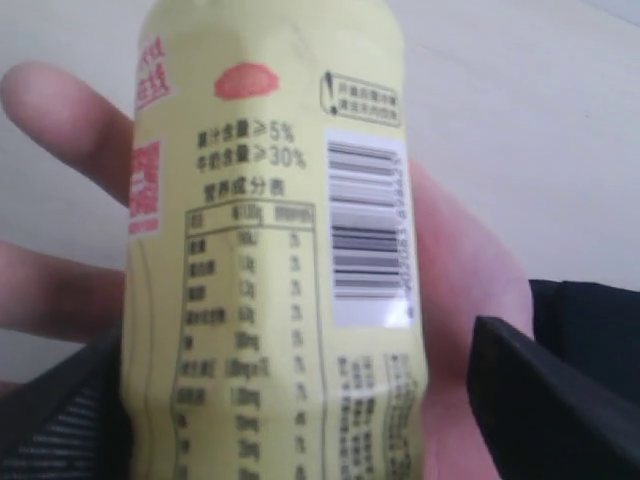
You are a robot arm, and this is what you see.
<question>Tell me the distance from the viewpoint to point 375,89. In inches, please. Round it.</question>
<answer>About 4 in.</answer>
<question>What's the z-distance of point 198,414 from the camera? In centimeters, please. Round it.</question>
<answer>About 7 cm.</answer>
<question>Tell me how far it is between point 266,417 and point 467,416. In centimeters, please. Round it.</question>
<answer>About 7 cm.</answer>
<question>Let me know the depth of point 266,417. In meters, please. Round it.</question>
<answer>About 0.07 m.</answer>
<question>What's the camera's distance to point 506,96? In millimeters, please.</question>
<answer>About 339 mm.</answer>
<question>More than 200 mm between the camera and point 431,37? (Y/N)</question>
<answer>Y.</answer>
